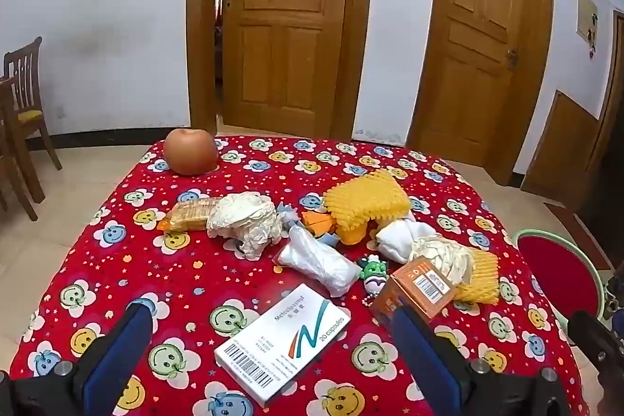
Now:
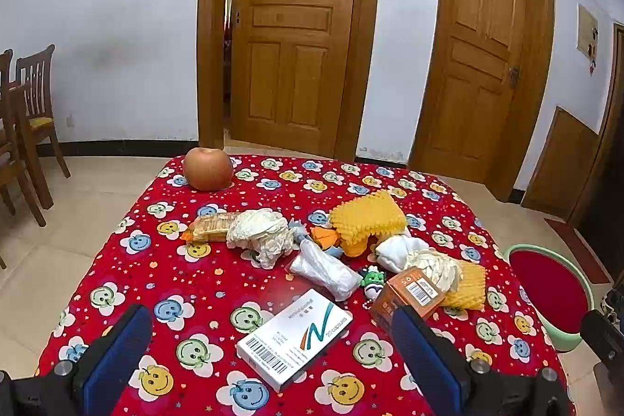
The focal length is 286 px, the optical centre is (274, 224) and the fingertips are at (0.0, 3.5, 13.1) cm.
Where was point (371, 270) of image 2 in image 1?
[371, 260]
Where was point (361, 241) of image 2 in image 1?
[360, 226]
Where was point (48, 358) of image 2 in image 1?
[19, 365]
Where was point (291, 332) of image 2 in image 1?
[278, 337]
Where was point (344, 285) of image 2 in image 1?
[340, 279]
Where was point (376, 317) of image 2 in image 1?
[378, 315]
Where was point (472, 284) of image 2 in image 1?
[485, 274]
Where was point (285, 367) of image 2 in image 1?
[270, 379]
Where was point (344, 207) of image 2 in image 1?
[339, 189]
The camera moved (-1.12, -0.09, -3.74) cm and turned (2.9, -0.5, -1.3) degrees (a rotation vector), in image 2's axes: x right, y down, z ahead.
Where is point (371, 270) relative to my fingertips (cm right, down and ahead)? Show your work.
In image 1: (371, 260)
Lens distortion: small
Corrected for the turn = (371, 260) rotated by (-2.9, 0.5, 1.3) degrees = (374, 277)
Shift in y = 277 − 270 = 7 px, too small to triangulate
Depth by eye ≈ 29.0 cm
Right of the camera ≈ 10.4 cm
Down from the camera ≈ 5.0 cm
From the fingertips = (right, down, depth) − fingertips = (10.4, 5.0, 29.0) − (0.0, 3.5, 13.1) = (10.4, 1.5, 15.9) cm
Between the fingers? no
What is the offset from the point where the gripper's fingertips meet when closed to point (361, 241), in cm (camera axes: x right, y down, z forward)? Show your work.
In image 1: (360, 226)
Lens distortion: small
Corrected for the turn = (360, 226) rotated by (-2.9, 0.5, 1.3) degrees = (363, 243)
Shift in x = 363 − 361 = 2 px, too small to triangulate
Depth by eye ≈ 30.2 cm
Right of the camera ≈ 9.6 cm
Down from the camera ≈ 1.8 cm
From the fingertips = (right, down, depth) − fingertips = (9.6, 1.8, 30.2) − (0.0, 3.5, 13.1) = (9.6, -1.7, 17.1) cm
Between the fingers? no
